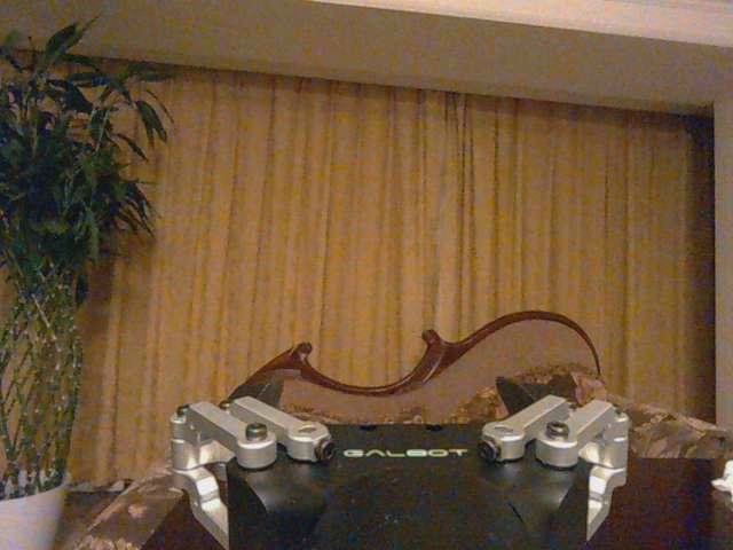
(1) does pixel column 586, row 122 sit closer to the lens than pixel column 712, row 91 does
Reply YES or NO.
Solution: NO
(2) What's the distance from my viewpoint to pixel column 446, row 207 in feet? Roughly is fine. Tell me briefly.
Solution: 9 ft, roughly.
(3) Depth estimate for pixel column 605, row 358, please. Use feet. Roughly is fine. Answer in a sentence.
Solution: Its depth is about 9 ft.
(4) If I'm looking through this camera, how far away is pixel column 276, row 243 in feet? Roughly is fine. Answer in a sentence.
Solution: It's roughly 8 ft from the lens.
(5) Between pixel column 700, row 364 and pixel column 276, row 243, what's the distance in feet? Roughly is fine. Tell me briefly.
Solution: About 9 ft.
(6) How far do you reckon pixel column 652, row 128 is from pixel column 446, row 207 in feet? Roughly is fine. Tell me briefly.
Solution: 5 ft or so.
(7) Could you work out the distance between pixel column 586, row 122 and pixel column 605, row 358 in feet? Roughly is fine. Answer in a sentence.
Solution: I get 5 ft.
